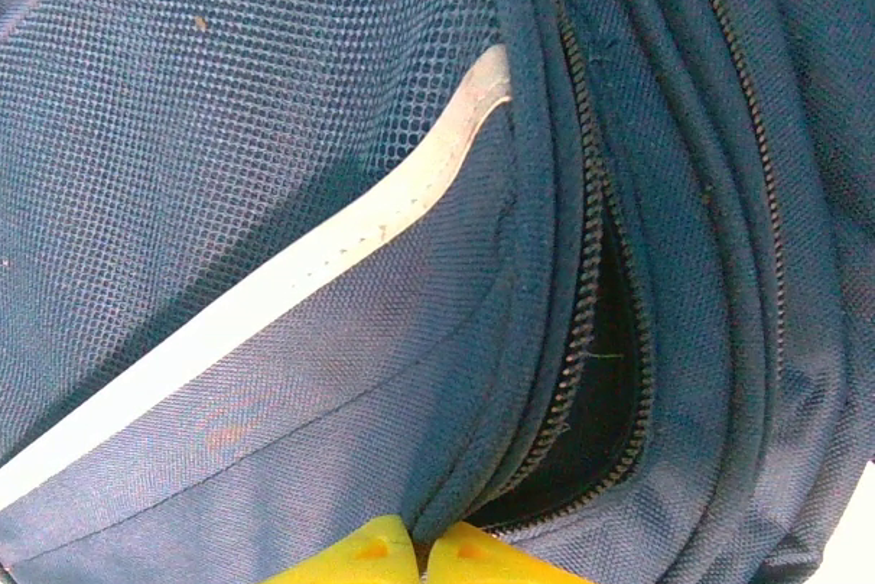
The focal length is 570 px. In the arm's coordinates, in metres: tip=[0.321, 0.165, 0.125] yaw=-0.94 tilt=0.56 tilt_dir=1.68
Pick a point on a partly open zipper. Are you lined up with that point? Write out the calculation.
Partly open zipper: pixel (601, 409)
Going straight down, the gripper lands at: (466, 508)
Offset right in the image ≈ 0.021 m
Offset up in the image ≈ 0.019 m
Image right, in the arm's axes = (cos(yaw), sin(yaw)) = (cos(-0.94), sin(-0.94)) = (0.590, -0.808)
Image up, in the arm's axes = (-sin(yaw), cos(yaw)) = (0.808, 0.590)
Move = offset right * image right + offset up * image up = 0.021 * (0.590, -0.808) + 0.019 * (0.808, 0.590) = (0.028, -0.006) m
New position = tip + move = (0.321, 0.165) + (0.028, -0.006) = (0.349, 0.159) m
Length of the move = sqrt(0.028^2 + (-0.006)^2) = 0.029 m
Lined up (within 0.02 m)? 0.029 >= 0.02, so no
